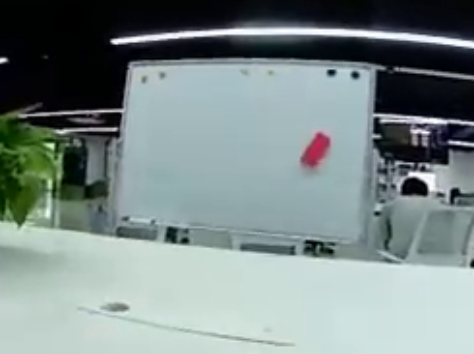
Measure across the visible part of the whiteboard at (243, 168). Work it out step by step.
True span ≈ 60.4 cm
Edge pixels: (242, 230), (247, 60)
Span in the image = √((247 − 242)² + (230 − 60)²) = 170 px
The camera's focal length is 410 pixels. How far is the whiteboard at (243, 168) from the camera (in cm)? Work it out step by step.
Distance from the camera = focal length × true span / span in the image = 410 × 60.4 / 170 = 145.7 cm
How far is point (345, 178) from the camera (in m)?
1.323
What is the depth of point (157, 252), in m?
1.015
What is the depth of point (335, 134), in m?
1.328
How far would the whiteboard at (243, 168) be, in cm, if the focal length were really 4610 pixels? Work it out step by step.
Distance from the camera = focal length × true span / span in the image = 4610 × 60.4 / 170 = 1637.9 cm
